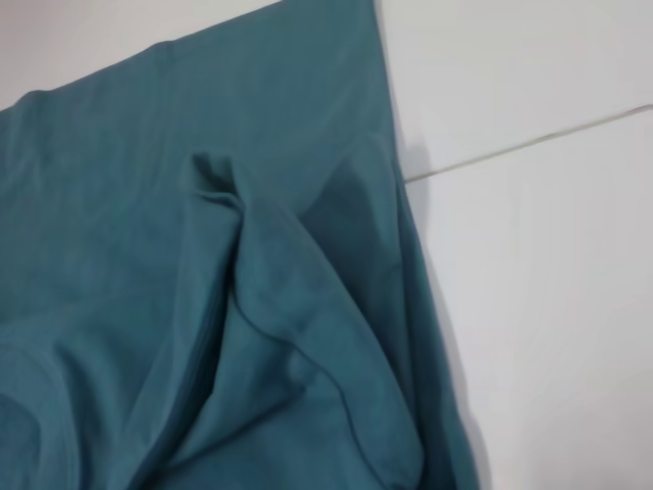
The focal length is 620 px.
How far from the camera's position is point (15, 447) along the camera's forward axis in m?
0.305

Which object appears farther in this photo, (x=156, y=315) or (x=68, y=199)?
(x=68, y=199)

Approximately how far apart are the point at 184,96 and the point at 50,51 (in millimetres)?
191

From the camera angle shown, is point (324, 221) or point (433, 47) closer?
point (324, 221)

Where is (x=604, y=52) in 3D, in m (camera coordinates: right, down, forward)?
(0.141, -0.101, 0.323)

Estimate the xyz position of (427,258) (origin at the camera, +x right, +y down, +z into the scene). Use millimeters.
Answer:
(44, 5, 290)

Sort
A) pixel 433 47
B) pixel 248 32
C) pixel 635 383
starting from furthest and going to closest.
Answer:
1. pixel 248 32
2. pixel 433 47
3. pixel 635 383

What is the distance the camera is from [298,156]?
1.173 ft

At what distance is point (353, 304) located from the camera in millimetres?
242

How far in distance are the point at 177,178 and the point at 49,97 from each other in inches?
7.37

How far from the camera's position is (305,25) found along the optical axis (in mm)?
430

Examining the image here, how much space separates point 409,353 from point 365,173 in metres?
0.094

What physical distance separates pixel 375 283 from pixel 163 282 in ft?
0.415

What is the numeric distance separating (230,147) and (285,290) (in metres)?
0.175

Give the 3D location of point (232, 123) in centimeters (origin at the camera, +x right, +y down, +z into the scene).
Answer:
(-6.4, -8.0, 39.8)

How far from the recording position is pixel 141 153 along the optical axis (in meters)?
0.412

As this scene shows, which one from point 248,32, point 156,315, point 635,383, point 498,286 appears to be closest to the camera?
point 635,383

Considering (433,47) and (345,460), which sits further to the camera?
(433,47)

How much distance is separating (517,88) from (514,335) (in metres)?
0.145

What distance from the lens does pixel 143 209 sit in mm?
378

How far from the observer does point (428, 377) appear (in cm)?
25.5

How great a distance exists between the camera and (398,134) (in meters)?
0.342

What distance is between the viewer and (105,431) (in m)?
0.292
